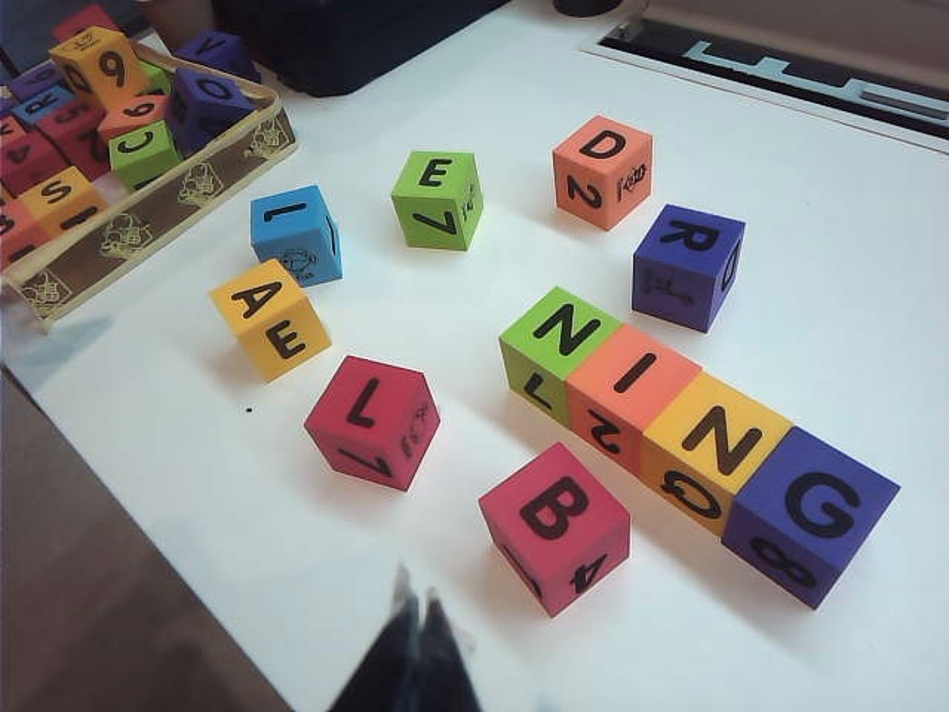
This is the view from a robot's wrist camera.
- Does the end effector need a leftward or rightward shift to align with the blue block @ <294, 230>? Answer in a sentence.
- To grasp the blue block @ <294, 230>, the jaws have to slide left.
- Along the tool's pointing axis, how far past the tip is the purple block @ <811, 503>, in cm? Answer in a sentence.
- Projected onto the approach axis, the distance from the fingertips to the purple block @ <811, 503> comes to 16.0 cm.
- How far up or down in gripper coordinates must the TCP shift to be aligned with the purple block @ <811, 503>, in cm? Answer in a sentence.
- The gripper's vertical error to the purple block @ <811, 503>, expressed in its own frame, is 12.9 cm down.
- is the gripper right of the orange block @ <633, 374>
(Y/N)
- N
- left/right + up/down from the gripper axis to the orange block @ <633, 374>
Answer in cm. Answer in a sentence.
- Aligning the claw with the orange block @ <633, 374> in the end effector's frame takes 8.3 cm right and 11.2 cm down.
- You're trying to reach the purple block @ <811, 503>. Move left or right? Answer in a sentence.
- The side of the gripper that the purple block @ <811, 503> is on is the right.
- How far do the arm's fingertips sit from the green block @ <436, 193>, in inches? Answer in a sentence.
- The green block @ <436, 193> lies roughly 16.0 in from the fingertips.
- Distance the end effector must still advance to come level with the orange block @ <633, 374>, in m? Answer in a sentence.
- The orange block @ <633, 374> lies ahead of the gripper tips, along the gripper axis, by 0.234 m.
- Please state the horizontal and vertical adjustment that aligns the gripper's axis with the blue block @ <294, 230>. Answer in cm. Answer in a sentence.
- In the tool frame, pointing the fingers straight at the blue block @ <294, 230> calls for a shift of 13.0 cm left and 9.1 cm down.
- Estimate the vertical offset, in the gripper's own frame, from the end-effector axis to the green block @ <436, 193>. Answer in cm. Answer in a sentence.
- For the arm to point straight at the green block @ <436, 193>, its up/down shift in the tool frame is 7.0 cm down.
